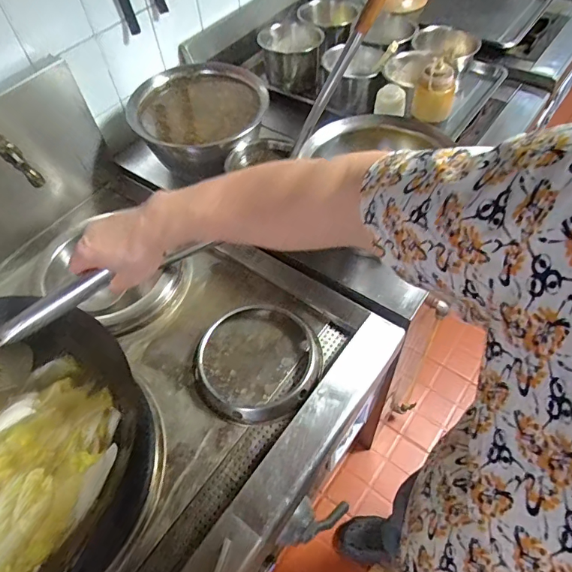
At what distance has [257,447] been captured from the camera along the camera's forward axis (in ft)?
2.29

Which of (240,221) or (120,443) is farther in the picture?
(120,443)

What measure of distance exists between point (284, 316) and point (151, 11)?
0.75 metres

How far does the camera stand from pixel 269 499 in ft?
2.04

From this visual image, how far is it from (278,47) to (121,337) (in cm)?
82.1

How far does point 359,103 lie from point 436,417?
102.3 cm

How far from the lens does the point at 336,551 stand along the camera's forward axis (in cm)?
125.1

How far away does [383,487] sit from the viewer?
1.34 m

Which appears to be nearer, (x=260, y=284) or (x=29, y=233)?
(x=260, y=284)

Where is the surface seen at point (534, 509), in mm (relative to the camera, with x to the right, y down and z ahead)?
(141, 127, 252)

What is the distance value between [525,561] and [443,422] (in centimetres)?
132.1

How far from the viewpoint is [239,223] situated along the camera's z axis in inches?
17.70

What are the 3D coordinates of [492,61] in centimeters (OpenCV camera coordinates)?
(52.4, -57.0, 112.7)

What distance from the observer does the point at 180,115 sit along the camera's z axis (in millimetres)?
979

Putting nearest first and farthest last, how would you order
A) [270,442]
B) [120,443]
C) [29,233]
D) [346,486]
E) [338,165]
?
[338,165] → [120,443] → [270,442] → [29,233] → [346,486]

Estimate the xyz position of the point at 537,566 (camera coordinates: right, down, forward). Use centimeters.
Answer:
(14.0, 15.6, 24.6)

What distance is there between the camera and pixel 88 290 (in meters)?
0.53

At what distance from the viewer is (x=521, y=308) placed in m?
0.25

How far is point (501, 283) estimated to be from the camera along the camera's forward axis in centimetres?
27.1

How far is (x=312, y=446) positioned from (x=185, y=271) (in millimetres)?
434

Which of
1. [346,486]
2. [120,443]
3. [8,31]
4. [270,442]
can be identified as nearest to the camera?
[120,443]

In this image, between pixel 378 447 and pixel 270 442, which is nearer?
pixel 270 442

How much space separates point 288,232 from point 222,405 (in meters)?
0.39
